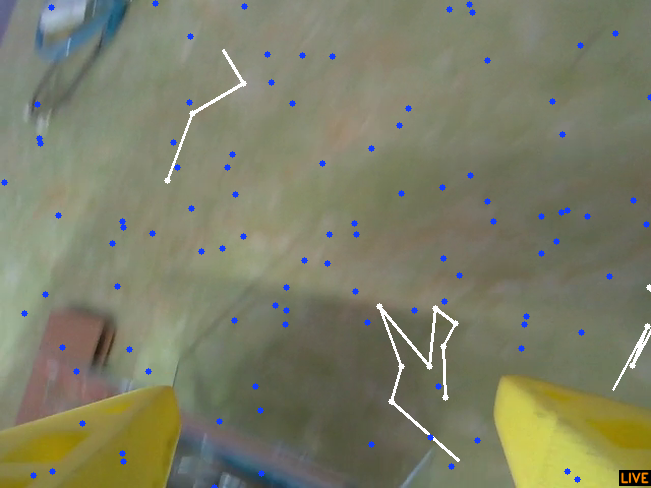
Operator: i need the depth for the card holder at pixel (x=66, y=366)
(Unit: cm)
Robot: 35.0cm
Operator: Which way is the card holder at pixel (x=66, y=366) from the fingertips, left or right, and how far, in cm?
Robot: left: 23.6cm
